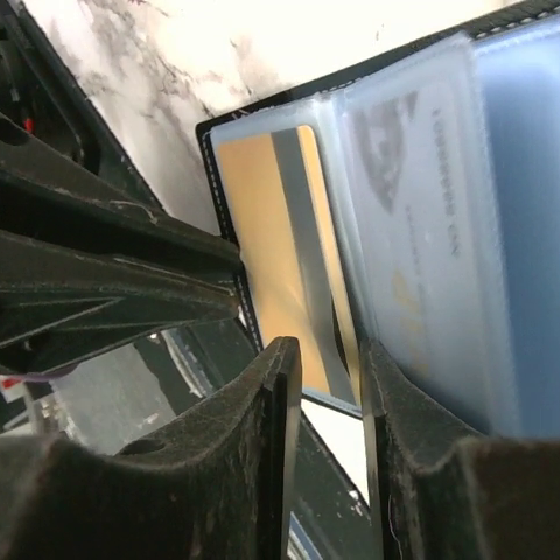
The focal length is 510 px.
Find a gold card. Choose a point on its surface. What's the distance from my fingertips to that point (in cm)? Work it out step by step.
Where the fingertips would meet: pixel (329, 347), depth ≈ 14.9 cm
Gold card: pixel (270, 162), depth ≈ 15.1 cm
Ahead = object depth - fingertip depth = 15.1 - 14.9 = 0.2 cm
Right of the fingertips ≈ -1.8 cm
Down from the fingertips ≈ -5.5 cm
Distance = √(ahead² + right² + down²) = √(0.2² + (-1.8)² + (-5.5)²) = 5.8 cm
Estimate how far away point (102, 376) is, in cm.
42.9
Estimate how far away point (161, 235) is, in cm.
16.3
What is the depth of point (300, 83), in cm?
14.0
